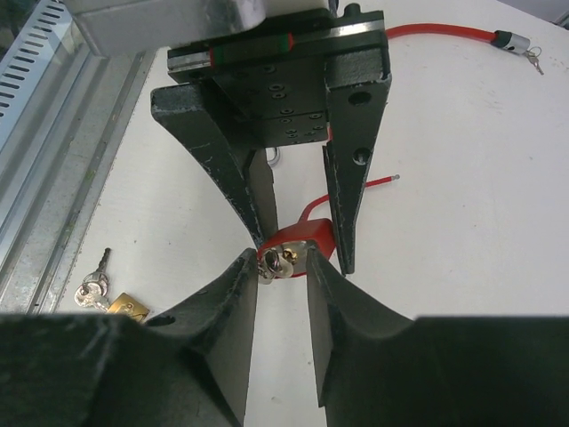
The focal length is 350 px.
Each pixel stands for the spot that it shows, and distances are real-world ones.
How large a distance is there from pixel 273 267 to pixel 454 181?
36.3 centimetres

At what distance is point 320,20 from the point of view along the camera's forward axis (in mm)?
114

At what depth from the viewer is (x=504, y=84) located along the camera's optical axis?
1.799ft

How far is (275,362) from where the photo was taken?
30.0cm

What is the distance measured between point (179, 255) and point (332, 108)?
0.232 metres

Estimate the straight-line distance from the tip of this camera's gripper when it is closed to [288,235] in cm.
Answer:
2.4

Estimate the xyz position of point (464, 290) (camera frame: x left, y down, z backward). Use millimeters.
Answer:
(-199, 83, -382)

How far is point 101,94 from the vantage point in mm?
351

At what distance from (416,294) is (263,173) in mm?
253

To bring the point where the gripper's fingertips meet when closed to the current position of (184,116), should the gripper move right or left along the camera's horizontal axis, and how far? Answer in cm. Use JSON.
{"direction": "left", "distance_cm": 3.5}

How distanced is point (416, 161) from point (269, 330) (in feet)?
0.907

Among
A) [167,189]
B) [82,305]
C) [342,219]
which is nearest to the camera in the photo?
[342,219]

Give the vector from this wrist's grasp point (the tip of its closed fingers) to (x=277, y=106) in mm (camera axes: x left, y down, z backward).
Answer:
(2, -66, -2)

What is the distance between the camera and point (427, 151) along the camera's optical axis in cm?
44.4

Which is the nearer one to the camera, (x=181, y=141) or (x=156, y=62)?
(x=181, y=141)

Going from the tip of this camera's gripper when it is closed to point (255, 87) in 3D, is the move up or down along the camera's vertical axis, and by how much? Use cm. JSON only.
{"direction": "up", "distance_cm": 6.7}

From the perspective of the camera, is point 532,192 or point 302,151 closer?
point 302,151

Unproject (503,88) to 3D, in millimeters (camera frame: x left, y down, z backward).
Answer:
(-345, -202, -543)

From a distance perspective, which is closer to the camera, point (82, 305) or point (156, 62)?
point (82, 305)

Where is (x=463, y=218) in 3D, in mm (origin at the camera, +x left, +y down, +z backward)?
(-217, 3, -420)

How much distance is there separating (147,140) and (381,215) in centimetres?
26.0

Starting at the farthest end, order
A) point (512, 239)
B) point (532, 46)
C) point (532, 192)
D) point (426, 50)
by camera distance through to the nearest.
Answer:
point (532, 46) > point (426, 50) > point (532, 192) > point (512, 239)

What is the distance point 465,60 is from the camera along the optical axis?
1.773 ft

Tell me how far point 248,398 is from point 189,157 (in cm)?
22.9

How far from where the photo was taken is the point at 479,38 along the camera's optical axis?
1.870 feet

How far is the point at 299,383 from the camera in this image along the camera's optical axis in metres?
0.299

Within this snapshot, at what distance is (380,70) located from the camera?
0.110 m
